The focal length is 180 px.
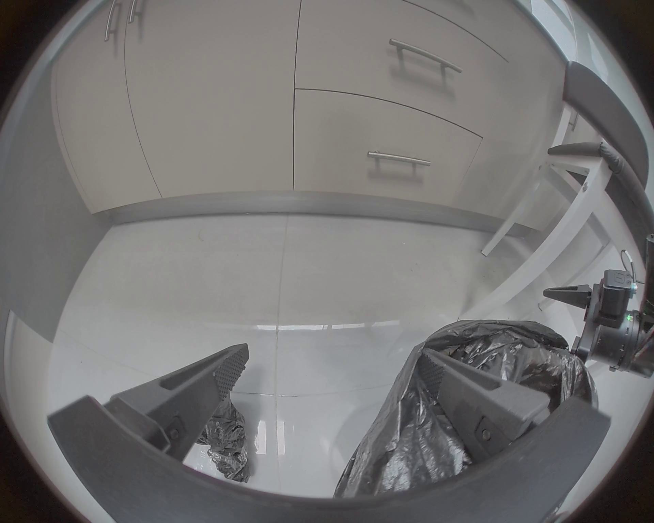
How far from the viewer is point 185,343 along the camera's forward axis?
258 millimetres

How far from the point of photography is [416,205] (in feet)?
1.561

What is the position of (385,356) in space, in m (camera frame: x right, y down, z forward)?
(0.107, 0.173, 0.290)

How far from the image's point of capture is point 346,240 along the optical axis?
0.475 metres

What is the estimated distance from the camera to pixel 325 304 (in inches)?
13.69

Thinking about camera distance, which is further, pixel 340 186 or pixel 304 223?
pixel 304 223

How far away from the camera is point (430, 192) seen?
0.425 metres

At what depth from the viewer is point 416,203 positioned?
465mm

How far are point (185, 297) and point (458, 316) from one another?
2.056 feet

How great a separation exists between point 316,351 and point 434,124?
52.2 cm

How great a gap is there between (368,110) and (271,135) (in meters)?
0.198

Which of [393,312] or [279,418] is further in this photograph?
[393,312]

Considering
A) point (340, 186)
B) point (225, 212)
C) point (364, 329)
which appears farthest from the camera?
point (225, 212)

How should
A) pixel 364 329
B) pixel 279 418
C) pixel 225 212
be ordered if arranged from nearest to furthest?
pixel 279 418 → pixel 364 329 → pixel 225 212

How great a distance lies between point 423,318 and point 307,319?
249 millimetres

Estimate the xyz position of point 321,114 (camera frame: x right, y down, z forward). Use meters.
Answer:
(-0.012, -0.282, 0.278)

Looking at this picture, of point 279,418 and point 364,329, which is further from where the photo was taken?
point 364,329

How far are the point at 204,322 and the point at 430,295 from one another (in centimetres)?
49.8

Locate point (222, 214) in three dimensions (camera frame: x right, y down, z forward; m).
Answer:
(-0.330, -0.151, 0.499)

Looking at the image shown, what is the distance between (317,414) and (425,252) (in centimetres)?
48.2

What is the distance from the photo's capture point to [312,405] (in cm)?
22.9

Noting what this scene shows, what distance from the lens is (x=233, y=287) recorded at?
1.143 ft

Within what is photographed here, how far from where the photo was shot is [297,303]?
342 mm
